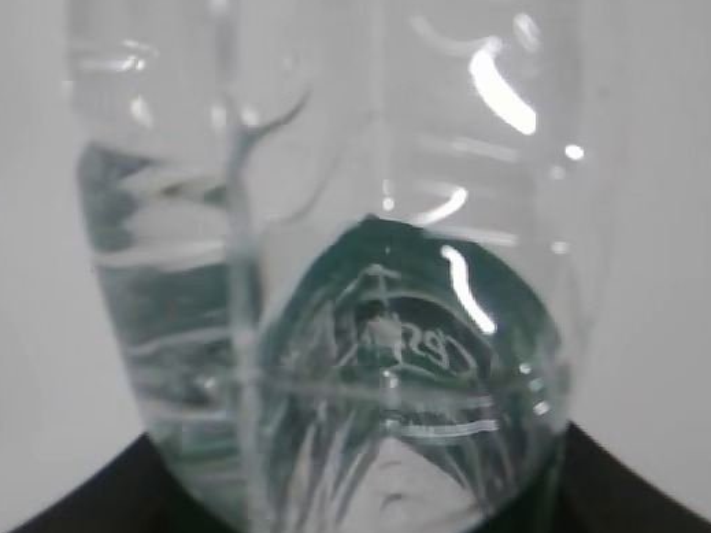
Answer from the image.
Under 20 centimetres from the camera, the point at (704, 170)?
No

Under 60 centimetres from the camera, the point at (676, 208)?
Yes

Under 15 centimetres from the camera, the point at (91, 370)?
No

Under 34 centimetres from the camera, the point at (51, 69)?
Yes

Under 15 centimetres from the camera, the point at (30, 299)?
No

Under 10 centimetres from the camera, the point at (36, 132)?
No

